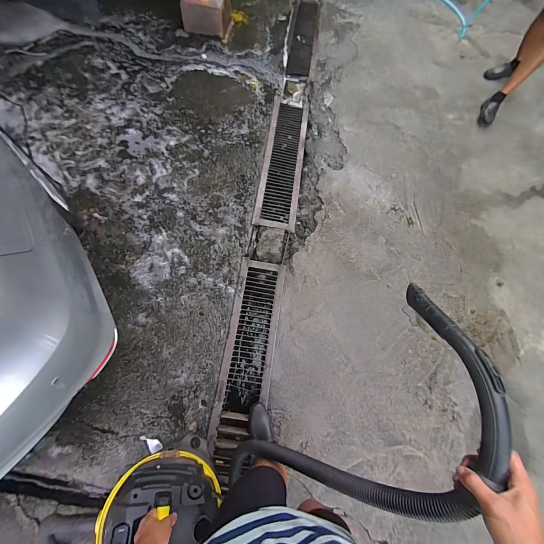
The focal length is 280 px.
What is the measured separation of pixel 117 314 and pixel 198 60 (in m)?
1.920

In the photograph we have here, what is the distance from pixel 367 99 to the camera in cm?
202.4

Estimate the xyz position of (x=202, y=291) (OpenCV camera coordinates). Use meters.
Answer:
(-0.355, 0.098, 1.440)

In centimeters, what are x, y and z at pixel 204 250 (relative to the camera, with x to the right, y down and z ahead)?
(-36.5, -11.7, 152.3)

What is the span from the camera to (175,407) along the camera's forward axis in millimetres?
1233

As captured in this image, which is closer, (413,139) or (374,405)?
(374,405)

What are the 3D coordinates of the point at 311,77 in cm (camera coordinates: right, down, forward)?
(29.5, -145.2, 210.5)

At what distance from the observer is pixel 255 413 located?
1.195m

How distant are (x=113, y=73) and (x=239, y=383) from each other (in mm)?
2272

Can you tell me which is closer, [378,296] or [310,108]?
[378,296]

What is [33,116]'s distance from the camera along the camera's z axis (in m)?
1.797

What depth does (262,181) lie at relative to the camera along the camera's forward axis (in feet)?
5.693

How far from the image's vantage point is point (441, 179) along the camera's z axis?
1743 mm

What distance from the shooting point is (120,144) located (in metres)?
1.773

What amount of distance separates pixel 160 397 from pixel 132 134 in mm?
1593

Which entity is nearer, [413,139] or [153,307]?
[153,307]

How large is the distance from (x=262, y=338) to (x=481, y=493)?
127.0 cm

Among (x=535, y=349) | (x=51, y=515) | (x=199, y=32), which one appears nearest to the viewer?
(x=51, y=515)

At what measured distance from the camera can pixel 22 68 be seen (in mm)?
1943

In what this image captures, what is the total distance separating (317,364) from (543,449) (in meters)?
1.024

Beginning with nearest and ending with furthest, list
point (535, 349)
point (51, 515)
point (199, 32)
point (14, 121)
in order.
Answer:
point (51, 515) < point (535, 349) < point (14, 121) < point (199, 32)

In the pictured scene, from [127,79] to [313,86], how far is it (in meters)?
1.316

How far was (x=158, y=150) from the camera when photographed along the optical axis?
1.761 m
